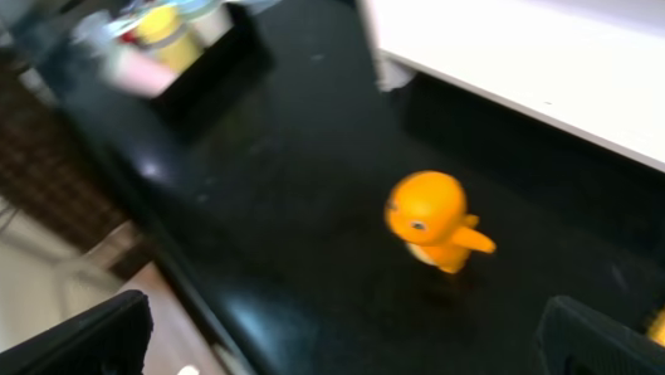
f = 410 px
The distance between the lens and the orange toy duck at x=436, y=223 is 341 mm.
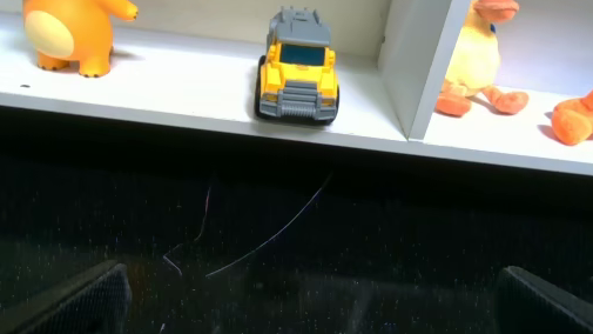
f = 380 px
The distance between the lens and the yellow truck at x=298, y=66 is 271 mm.
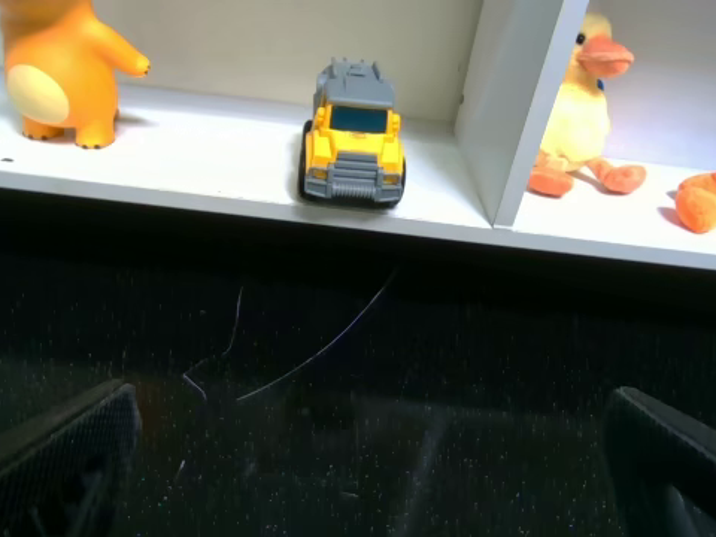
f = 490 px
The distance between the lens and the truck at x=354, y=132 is 271 mm.
